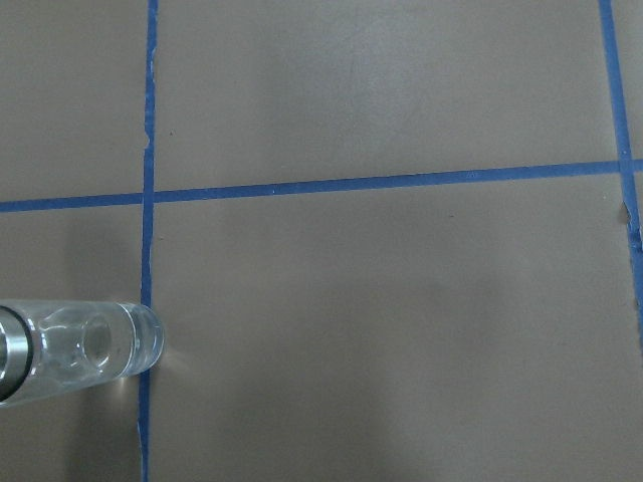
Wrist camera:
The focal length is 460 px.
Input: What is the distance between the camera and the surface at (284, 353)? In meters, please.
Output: Its depth is about 0.386 m.
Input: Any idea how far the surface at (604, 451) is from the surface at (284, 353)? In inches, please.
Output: My estimate is 10.1 in.
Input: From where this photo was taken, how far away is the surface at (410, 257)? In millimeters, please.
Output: It's about 385 mm away.
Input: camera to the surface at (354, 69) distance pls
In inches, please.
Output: I'd estimate 16.2 in.
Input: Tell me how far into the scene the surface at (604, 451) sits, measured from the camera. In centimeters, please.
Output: About 35.1 cm.
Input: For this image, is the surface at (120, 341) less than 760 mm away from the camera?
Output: Yes.
